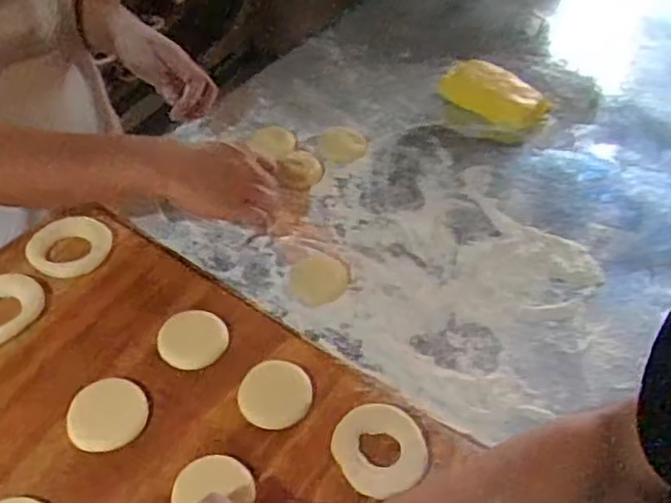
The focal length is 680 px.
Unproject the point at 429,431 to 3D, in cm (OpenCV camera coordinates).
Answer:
(8.4, 16.1, 60.5)

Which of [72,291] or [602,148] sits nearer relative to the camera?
[72,291]

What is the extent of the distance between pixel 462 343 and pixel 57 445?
1.293ft

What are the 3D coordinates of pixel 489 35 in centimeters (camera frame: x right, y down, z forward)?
(25.0, -35.1, 109.5)

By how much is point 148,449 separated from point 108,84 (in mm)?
569

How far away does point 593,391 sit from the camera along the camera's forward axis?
660mm

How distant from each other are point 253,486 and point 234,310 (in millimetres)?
190

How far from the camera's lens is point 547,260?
777mm

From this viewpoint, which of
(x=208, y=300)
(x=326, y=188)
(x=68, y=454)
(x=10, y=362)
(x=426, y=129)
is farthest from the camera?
(x=426, y=129)

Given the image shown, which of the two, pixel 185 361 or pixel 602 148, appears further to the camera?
pixel 602 148

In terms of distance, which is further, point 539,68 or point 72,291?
point 539,68

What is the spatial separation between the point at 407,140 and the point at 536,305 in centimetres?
30.6

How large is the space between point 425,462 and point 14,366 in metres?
0.38

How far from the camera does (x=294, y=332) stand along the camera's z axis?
0.69 meters

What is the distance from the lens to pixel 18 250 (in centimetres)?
71.2

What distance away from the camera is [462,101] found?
96.3cm

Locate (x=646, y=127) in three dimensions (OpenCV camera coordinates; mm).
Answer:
(445, -177, 967)

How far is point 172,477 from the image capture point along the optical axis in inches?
22.06

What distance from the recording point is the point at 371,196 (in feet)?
2.77

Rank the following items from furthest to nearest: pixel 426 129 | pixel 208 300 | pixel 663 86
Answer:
pixel 663 86 > pixel 426 129 > pixel 208 300

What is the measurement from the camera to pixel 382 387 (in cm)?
64.8

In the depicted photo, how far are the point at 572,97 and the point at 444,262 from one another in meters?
0.39

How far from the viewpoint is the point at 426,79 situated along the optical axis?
983 millimetres
